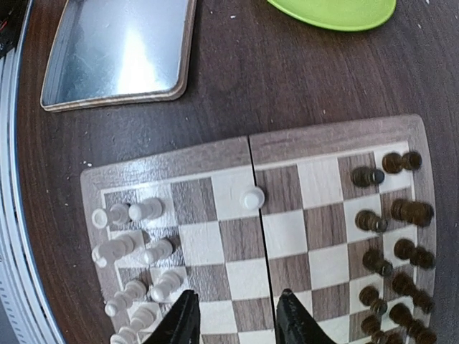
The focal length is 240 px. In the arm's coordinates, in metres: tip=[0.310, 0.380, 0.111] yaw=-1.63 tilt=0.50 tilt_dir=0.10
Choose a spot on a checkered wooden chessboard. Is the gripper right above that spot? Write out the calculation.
Checkered wooden chessboard: pixel (237, 254)
Spot straight below the gripper: (245, 257)
Offset right in the picture ≈ -0.006 m
Offset up in the picture ≈ 0.002 m
Picture right, in the arm's axes = (cos(yaw), sin(yaw)) = (cos(-1.63), sin(-1.63)) = (-0.059, -0.998)
Picture up, in the arm's axes = (-sin(yaw), cos(yaw)) = (0.998, -0.059)
Move = offset right × picture right + offset up × picture up = -0.006 × (-0.059, -0.998) + 0.002 × (0.998, -0.059) = (0.002, 0.006) m
Target = tip + move = (0.310, 0.380) + (0.002, 0.006) = (0.312, 0.386) m
Length of the move = √(0.002² + 0.006²) = 0.006 m
Lined up (within 0.02 m)? 0.006 < 0.02, so yes
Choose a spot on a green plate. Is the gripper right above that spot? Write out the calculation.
Green plate: pixel (333, 14)
Spot straight below the gripper: (245, 257)
Offset right in the picture ≈ 0.086 m
Offset up in the picture ≈ 0.201 m
Picture right, in the arm's axes = (cos(yaw), sin(yaw)) = (cos(-1.63), sin(-1.63)) = (-0.059, -0.998)
Picture up, in the arm's axes = (-sin(yaw), cos(yaw)) = (0.998, -0.059)
Move = offset right × picture right + offset up × picture up = 0.086 × (-0.059, -0.998) + 0.201 × (0.998, -0.059) = (0.196, -0.098) m
Target = tip + move = (0.310, 0.380) + (0.196, -0.098) = (0.506, 0.282) m
Length of the move = √(0.196² + (-0.098)²) = 0.219 m
Lined up (within 0.02 m)? 0.219 ≥ 0.02, so no
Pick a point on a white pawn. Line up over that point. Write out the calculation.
White pawn: pixel (150, 208)
Spot straight below the gripper: (245, 257)
Offset right in the picture ≈ -0.063 m
Offset up in the picture ≈ 0.035 m
Picture right, in the arm's axes = (cos(yaw), sin(yaw)) = (cos(-1.63), sin(-1.63)) = (-0.059, -0.998)
Picture up, in the arm's axes = (-sin(yaw), cos(yaw)) = (0.998, -0.059)
Move = offset right × picture right + offset up × picture up = -0.063 × (-0.059, -0.998) + 0.035 × (0.998, -0.059) = (0.039, 0.061) m
Target = tip + move = (0.310, 0.380) + (0.039, 0.061) = (0.349, 0.441) m
Length of the move = √(0.039² + 0.061²) = 0.072 m
Lined up before moving (within 0.02 m)? 0.072 ≥ 0.02, so no
